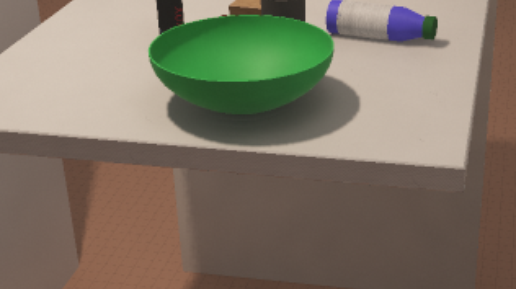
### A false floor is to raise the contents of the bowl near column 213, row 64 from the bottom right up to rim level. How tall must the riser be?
About 6.0cm

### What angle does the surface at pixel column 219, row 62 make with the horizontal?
About 36°

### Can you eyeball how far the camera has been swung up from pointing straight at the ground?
About 63°

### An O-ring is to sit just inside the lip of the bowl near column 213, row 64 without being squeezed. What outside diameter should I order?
About 20.0cm

